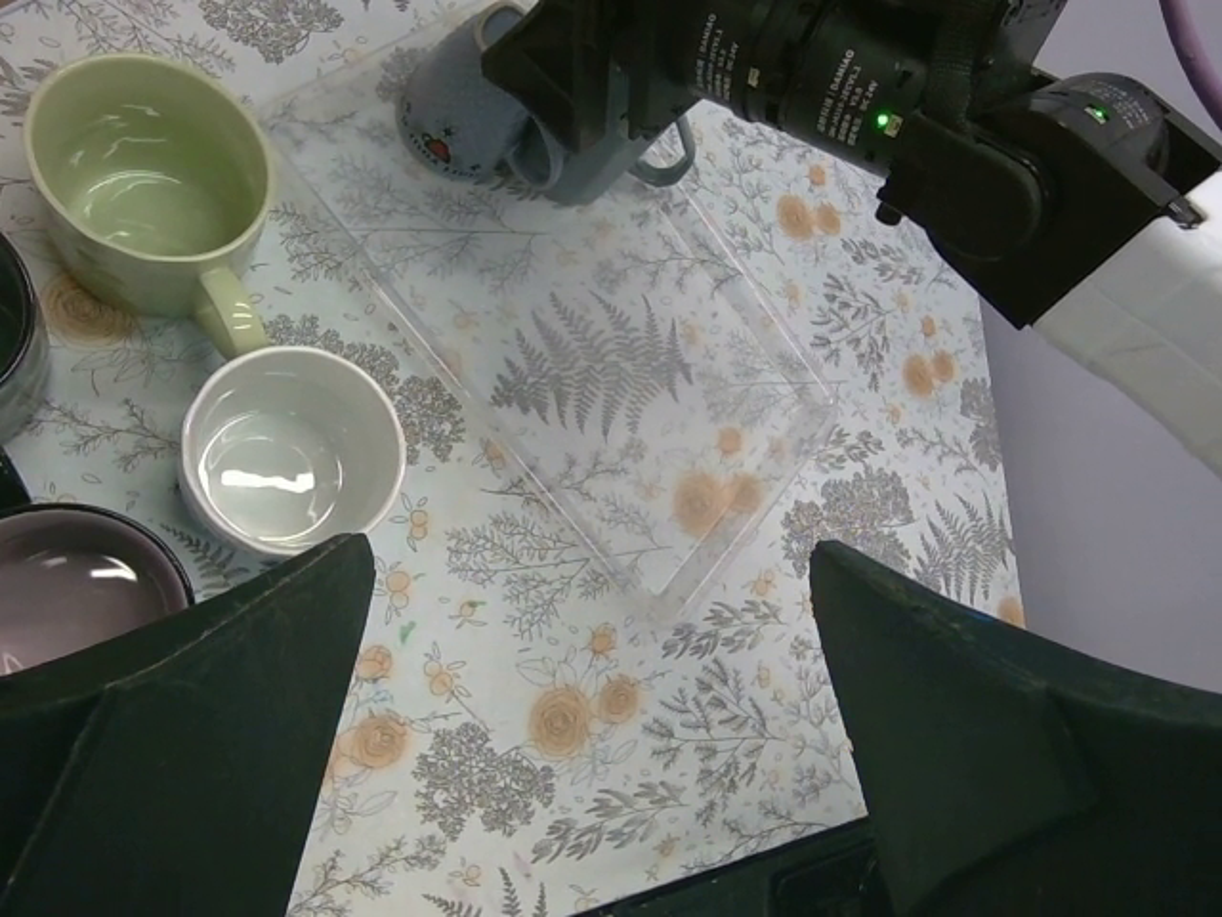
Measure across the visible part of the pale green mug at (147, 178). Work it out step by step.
Actual span ≈ 11.0 cm
Edge pixels: (142, 314), (153, 58)
Span in pixels = √((153 − 142)² + (314 − 58)²) = 256 px
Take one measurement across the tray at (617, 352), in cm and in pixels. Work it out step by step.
Actual span ≈ 39.5 cm
Edge pixels: (343, 69), (757, 524)
Span in pixels = √((757 − 343)² + (524 − 69)²) = 615 px
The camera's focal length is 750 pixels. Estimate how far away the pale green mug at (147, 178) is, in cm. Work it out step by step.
Depth = focal length × actual span / span in pixels = 750 × 11.0 / 256 = 32.2 cm
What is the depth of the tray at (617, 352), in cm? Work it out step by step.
Depth = focal length × actual span / span in pixels = 750 × 39.5 / 615 = 48.2 cm
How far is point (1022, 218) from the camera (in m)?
0.233
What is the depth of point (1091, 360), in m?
0.251
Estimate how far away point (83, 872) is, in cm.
6.9
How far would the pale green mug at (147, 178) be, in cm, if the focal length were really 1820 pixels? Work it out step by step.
Depth = focal length × actual span / span in pixels = 1820 × 11.0 / 256 = 78.2 cm
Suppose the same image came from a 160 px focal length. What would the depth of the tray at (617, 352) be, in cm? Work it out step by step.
Depth = focal length × actual span / span in pixels = 160 × 39.5 / 615 = 10.3 cm
